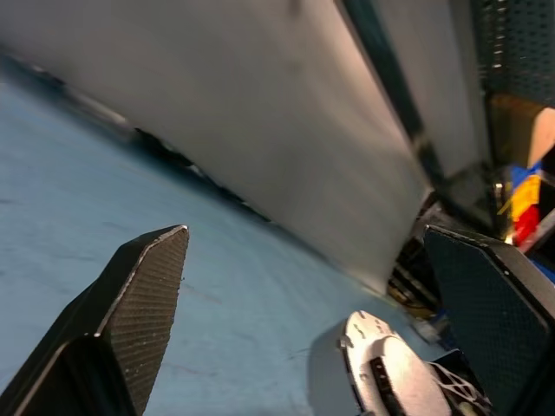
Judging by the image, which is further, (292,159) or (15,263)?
(292,159)

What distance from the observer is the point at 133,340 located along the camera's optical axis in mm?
69

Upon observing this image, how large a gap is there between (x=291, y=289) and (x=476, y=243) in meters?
0.500

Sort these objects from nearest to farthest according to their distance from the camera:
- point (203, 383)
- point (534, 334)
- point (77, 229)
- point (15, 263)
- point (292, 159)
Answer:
point (534, 334) → point (15, 263) → point (203, 383) → point (77, 229) → point (292, 159)

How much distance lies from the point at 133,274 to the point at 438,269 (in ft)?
0.273

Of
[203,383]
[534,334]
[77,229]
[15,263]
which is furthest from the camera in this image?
[77,229]

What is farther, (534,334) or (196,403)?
(196,403)

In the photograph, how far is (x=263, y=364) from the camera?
330mm

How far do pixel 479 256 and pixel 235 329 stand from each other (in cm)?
30.5

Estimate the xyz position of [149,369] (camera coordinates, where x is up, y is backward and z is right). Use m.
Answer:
(-0.036, -0.076, -0.028)

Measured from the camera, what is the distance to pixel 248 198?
0.824 metres

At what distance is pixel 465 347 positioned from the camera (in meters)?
0.084

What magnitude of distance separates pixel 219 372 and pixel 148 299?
0.232 meters

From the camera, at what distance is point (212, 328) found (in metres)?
0.319

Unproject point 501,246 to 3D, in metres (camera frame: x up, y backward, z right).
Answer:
(-0.009, -0.078, 0.052)

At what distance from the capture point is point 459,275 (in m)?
0.086

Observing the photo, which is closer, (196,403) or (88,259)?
(196,403)

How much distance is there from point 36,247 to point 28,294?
47mm

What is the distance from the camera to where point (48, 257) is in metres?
0.247

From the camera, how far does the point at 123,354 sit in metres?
0.065

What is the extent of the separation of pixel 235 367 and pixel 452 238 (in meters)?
0.256

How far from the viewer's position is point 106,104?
0.559 metres

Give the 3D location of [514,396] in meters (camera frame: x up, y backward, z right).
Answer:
(-0.037, -0.065, 0.046)
